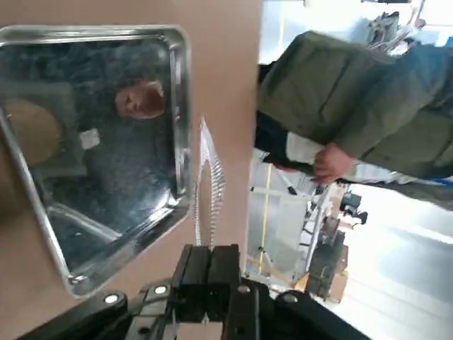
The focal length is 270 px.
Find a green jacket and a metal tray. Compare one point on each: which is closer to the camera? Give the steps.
Green jacket: at (383, 106), depth ≈ 56.7 cm
Metal tray: at (107, 193), depth ≈ 30.5 cm
Depths: 30.5 < 56.7
Closer: metal tray
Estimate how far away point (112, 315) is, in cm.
9.0
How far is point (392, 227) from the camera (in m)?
4.843
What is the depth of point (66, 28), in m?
0.213
